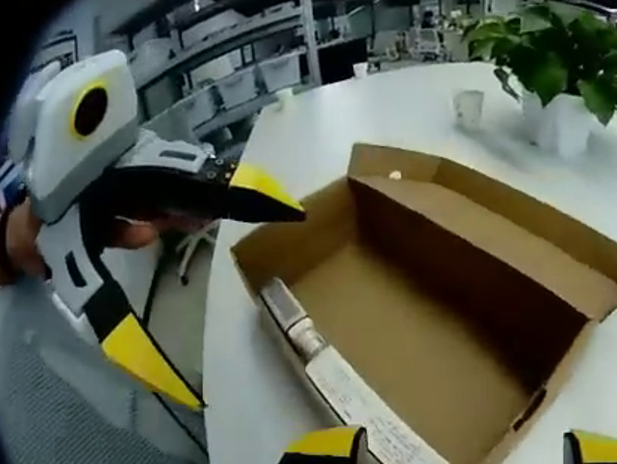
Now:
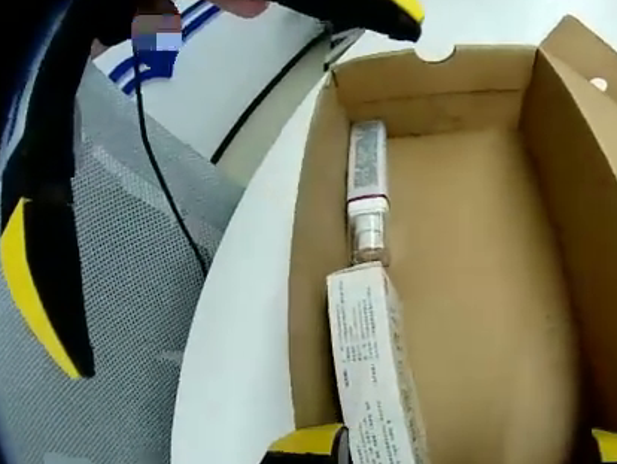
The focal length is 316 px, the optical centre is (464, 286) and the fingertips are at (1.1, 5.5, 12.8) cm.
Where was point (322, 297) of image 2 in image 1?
[306, 384]
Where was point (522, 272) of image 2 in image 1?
[418, 311]
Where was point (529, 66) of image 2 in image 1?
[348, 190]
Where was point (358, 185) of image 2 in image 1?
[287, 318]
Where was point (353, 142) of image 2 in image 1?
[267, 296]
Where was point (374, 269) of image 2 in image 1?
[331, 348]
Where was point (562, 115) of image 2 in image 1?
[385, 208]
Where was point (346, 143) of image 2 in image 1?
[262, 301]
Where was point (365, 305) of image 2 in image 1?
[337, 369]
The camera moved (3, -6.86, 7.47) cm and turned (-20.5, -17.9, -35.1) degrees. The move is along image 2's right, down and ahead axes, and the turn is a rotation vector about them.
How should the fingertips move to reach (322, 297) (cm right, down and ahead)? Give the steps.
Same point in image 1: (306, 384)
Lens distortion: too large to triangulate
Depth: about 14.8 cm
Right of the camera: about -7.2 cm
Down from the camera: about 0.6 cm
From the fingertips = (right, down, depth) - fingertips = (-7.2, 0.6, 14.8) - (1.1, 5.5, 12.8) = (-8.3, -4.9, 2.0) cm
Between the fingers? no
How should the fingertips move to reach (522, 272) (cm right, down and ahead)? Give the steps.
Same point in image 1: (418, 311)
Lens distortion: small
Without the rotation = (418, 311) rotated by (20.5, 17.9, 35.1) degrees = (542, 200)
Disparity in y = 200 - 272 = -72 px
Pixels from centre = 200 - 286 = -86 px
Depth = (focal length * move down - pixels from centre * move ahead) / disparity = (316 * (-6.86) - (-86) * 7.47) / (-72) = (-2167.76 - (-642.42)) / (-72) = -1525.34 / (-72) = 21.2 cm
Right of the camera = (x - centre x) * depth / focal length = (522 - 464) * 21.2 / 316 = 3.9 cm
Down from the camera = (y - centre y) * depth / focal length = (272 - 286) * 21.2 / 316 = -0.9 cm
From the fingertips = (right, down, depth) - fingertips = (3.9, -0.9, 21.2) - (1.1, 5.5, 12.8) = (2.8, -6.4, 8.4) cm
Between the fingers? no
